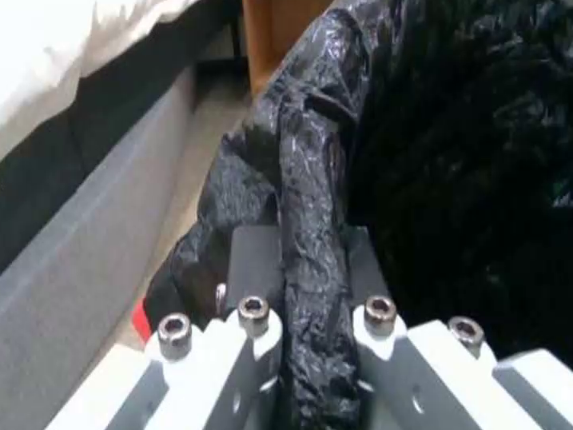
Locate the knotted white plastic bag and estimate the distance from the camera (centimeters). no knotted white plastic bag in view
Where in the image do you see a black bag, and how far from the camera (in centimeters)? (312,263), 10.0 centimetres
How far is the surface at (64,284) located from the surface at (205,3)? 72.6 centimetres
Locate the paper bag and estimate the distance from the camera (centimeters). not in the image
